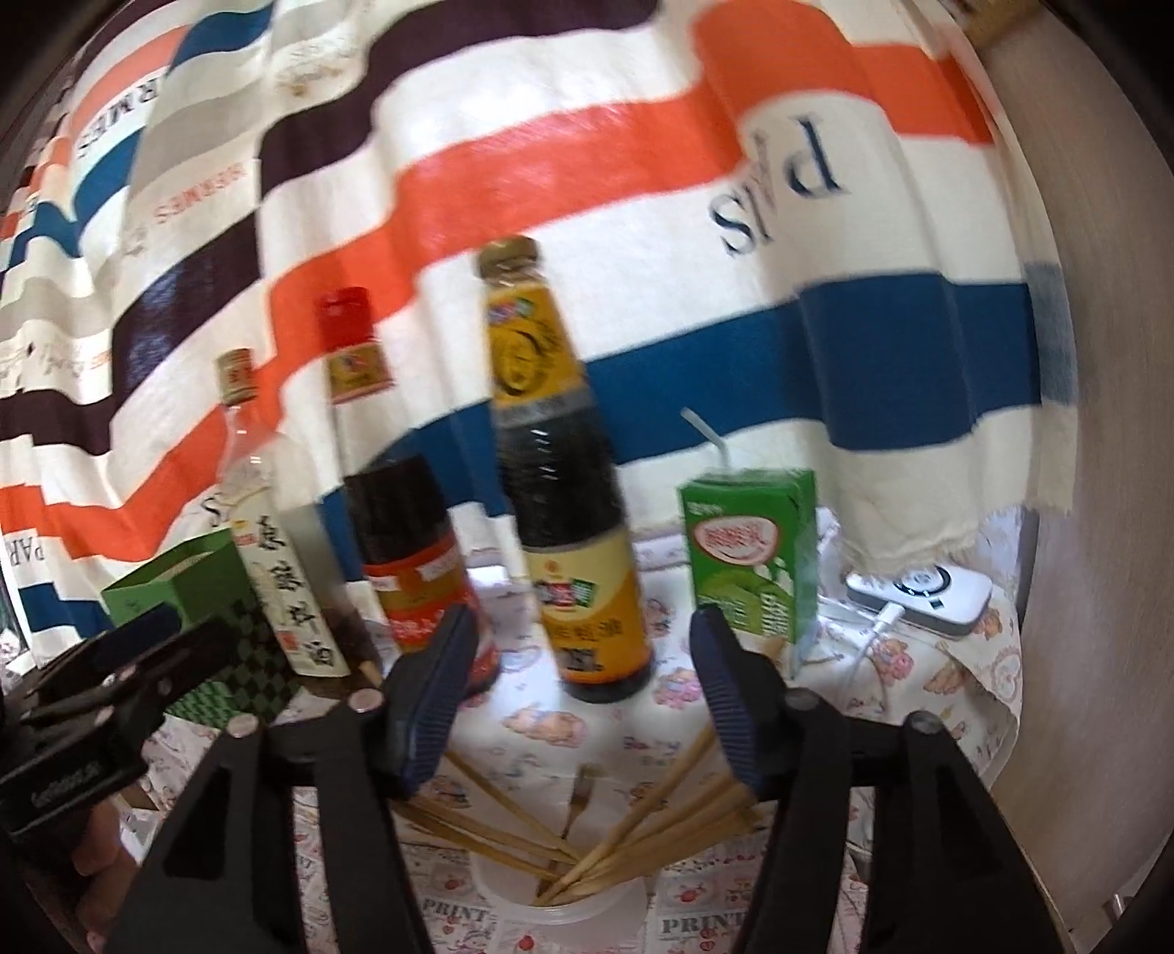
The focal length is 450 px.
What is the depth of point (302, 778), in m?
0.06
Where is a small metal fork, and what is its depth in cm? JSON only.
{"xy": [577, 797], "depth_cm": 22.8}
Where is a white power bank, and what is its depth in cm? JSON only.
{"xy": [918, 595], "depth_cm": 20.9}
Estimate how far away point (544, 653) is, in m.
0.29
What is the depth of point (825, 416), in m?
0.16
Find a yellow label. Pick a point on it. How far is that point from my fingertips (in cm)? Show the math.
Where the fingertips would meet: at (587, 619), depth ≈ 12.9 cm
Yellow label: at (588, 612), depth ≈ 21.4 cm
Ahead = object depth − fingertip depth = 21.4 − 12.9 = 8.5 cm
Right of the fingertips ≈ 0.1 cm
Down from the fingertips ≈ 2.0 cm
Total distance = √(ahead² + right² + down²) = √(8.5² + 0.1² + 2.0²) = 8.7 cm
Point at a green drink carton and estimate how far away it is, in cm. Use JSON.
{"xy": [749, 551], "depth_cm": 21.0}
